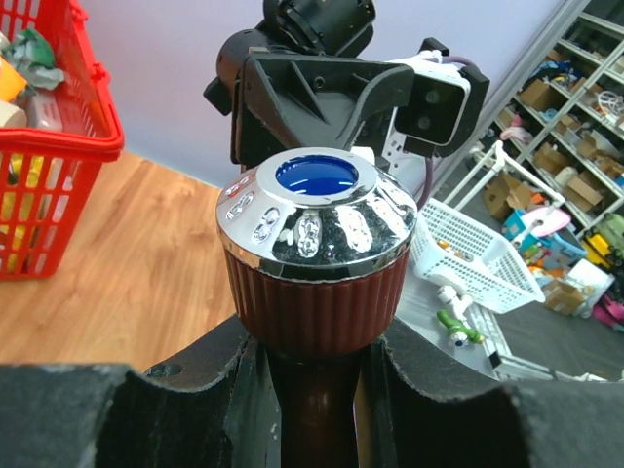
In this photo, of the surface at (233, 370) and the surface at (181, 36), the one closer to the camera is the surface at (233, 370).
Straight-line distance, the surface at (328, 405) to the surface at (370, 410): 1.2cm.
Of the surface at (374, 236) and the surface at (328, 405), nearest the camera position is the surface at (374, 236).
Straight-line distance, the surface at (181, 36) to the surface at (605, 64): 509.2cm.
The estimated depth of the surface at (370, 410) from the camera is 8.7cm.
The z-distance from the camera to the surface at (332, 181) is 7.7cm.
